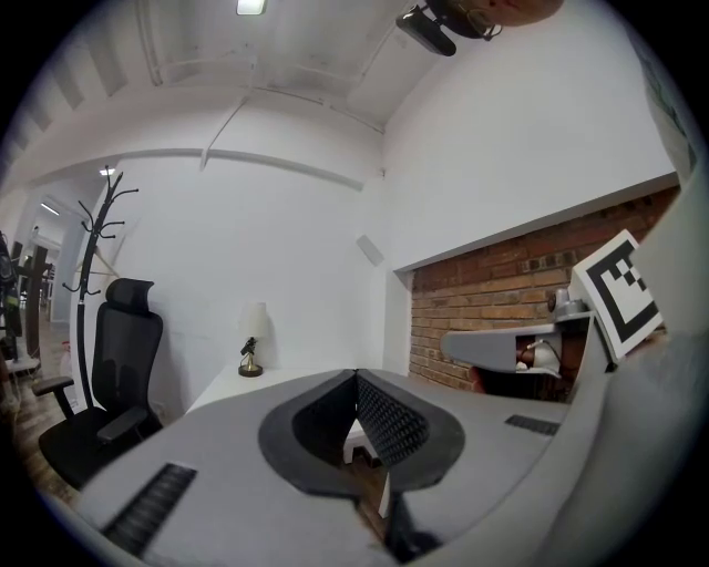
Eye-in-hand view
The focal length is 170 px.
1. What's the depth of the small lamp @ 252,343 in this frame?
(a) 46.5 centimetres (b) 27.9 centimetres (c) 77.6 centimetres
(c)
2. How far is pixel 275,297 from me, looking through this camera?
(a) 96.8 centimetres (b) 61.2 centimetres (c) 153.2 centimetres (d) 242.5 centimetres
(a)
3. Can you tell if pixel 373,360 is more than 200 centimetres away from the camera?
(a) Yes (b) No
(b)
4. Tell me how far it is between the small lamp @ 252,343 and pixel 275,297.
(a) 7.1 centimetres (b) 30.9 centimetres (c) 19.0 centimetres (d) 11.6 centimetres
(b)
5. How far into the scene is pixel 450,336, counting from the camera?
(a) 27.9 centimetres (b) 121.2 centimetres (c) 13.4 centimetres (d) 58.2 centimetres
(c)
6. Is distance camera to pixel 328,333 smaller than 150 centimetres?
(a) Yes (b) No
(a)
